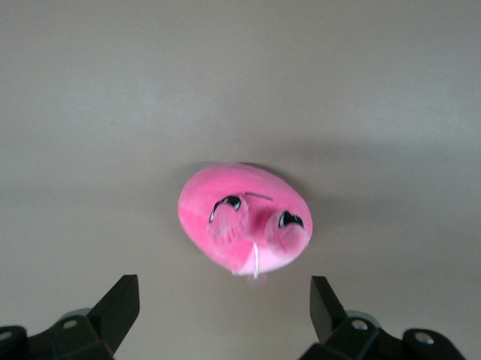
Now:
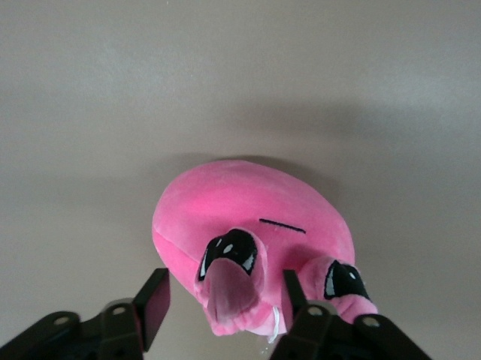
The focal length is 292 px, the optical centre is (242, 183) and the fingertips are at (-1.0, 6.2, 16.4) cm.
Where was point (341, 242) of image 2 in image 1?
[295, 206]
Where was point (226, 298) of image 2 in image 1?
[224, 220]
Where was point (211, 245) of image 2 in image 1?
[216, 204]
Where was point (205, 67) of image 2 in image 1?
[212, 105]
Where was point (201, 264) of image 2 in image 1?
[210, 215]
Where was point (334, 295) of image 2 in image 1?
[283, 225]
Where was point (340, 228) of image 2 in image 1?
[296, 200]
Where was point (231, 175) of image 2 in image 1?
[228, 169]
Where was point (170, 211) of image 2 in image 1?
[191, 192]
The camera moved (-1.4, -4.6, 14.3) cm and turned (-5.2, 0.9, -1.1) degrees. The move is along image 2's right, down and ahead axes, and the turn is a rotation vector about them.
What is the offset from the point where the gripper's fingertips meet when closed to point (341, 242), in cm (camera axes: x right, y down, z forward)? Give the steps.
Match in image 1: (295, 206)
Lens distortion: small
Without the rotation = (295, 206) rotated by (5.2, -0.9, 1.1) degrees = (290, 180)
Parallax in y = 180 - 242 = -62 px
Pixels from centre = 180 - 183 = -3 px
Depth = (focal length × move down - pixels from centre × move ahead) / parallax = (292 × (-4.6) - (-3) × 14.3) / (-62) = (-1343.2 - (-42.9)) / (-62) = -1300.3 / (-62) = 21.0 cm
Right of the camera = (x - centre x) × depth / focal length = (341 - 242) × 21.0 / 292 = 7.1 cm
Down from the camera = (y - centre y) × depth / focal length = (242 - 183) × 21.0 / 292 = 4.2 cm
Offset = (right, down, depth) - fingertips = (7.1, 4.2, 21.0) - (-1.0, 6.2, 16.4) = (8.1, -2.0, 4.6) cm
Between the fingers? no
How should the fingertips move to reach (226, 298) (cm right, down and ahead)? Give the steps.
Match in image 1: (224, 220)
Lens distortion: small
Without the rotation = (224, 220) rotated by (5.2, -0.9, 1.1) degrees = (219, 193)
Parallax in y = 193 - 298 = -105 px
Pixels from centre = 193 - 183 = 10 px
Depth = (focal length × move down - pixels from centre × move ahead) / parallax = (292 × (-4.6) - 10 × 14.3) / (-105) = (-1343.2 - 143) / (-105) = -1486.2 / (-105) = 14.2 cm
Right of the camera = (x - centre x) × depth / focal length = (226 - 242) × 14.2 / 292 = -0.8 cm
Down from the camera = (y - centre y) × depth / focal length = (298 - 183) × 14.2 / 292 = 5.6 cm
Offset = (right, down, depth) - fingertips = (-0.8, 5.6, 14.2) - (-1.0, 6.2, 16.4) = (0.2, -0.6, -2.2) cm
Between the fingers? yes
